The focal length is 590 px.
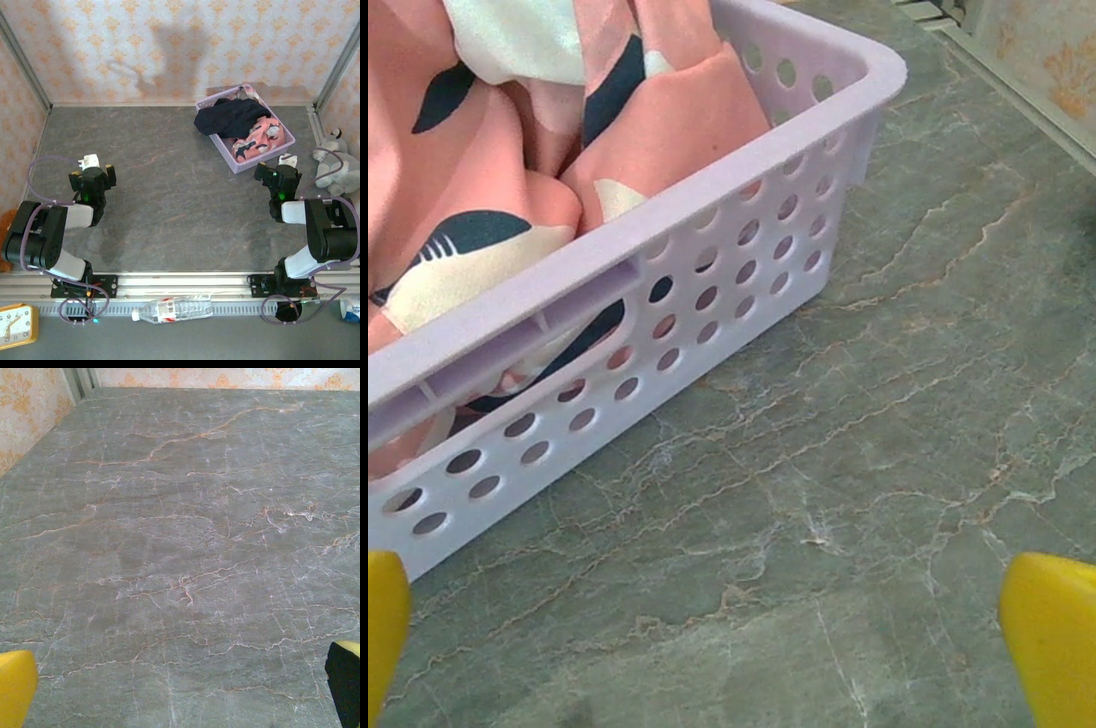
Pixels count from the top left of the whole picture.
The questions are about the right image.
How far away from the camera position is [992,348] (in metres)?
0.200

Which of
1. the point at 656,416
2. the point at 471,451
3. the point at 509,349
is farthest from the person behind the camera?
the point at 656,416

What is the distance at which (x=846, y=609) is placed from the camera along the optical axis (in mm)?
151

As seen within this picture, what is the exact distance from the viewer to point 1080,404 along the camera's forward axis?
18.6 centimetres

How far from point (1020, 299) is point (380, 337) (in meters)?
0.199

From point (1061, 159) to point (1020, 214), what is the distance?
47mm

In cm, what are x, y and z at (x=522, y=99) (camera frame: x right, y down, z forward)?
(-5.9, -7.4, 16.2)

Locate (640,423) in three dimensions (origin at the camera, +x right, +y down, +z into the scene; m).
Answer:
(-0.029, 0.019, 0.184)

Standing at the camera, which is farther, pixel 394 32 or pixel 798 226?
pixel 798 226

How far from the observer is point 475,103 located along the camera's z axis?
15.5cm

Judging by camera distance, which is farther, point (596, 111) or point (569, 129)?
point (569, 129)

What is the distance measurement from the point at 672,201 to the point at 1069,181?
210mm

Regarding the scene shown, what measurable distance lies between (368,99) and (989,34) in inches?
16.05

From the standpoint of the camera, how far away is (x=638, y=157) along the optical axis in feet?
0.464

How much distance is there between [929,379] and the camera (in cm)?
19.3

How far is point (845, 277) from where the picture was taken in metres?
0.221

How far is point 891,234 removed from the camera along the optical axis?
0.236m
